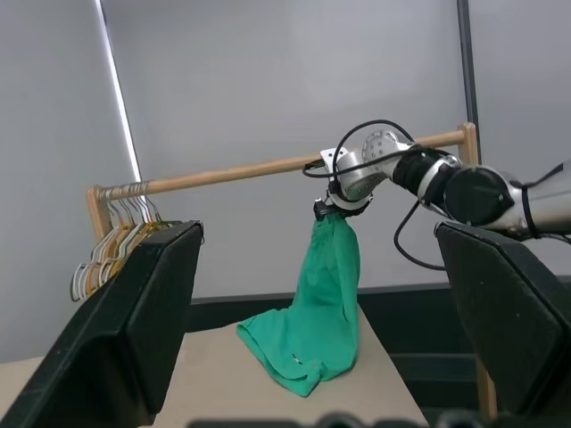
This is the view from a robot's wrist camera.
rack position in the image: (267,165)
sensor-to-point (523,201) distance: 34 cm
